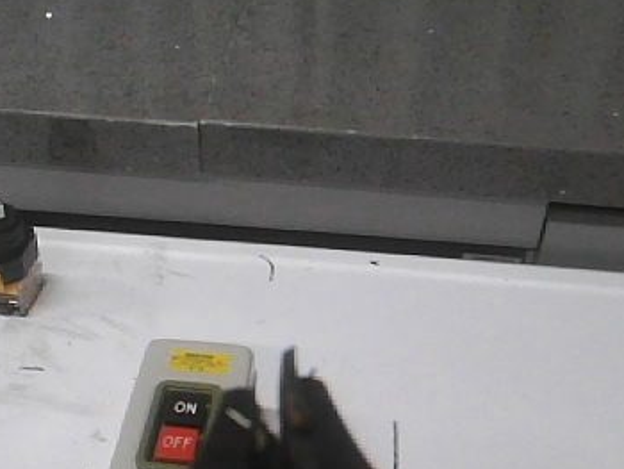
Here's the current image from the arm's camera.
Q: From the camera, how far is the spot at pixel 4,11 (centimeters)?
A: 66.0
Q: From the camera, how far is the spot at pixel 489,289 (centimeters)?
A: 57.0
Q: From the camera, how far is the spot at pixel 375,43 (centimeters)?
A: 64.4
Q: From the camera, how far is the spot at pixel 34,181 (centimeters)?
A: 58.2
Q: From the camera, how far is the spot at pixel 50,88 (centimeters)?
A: 56.5
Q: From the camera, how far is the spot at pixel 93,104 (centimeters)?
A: 55.0
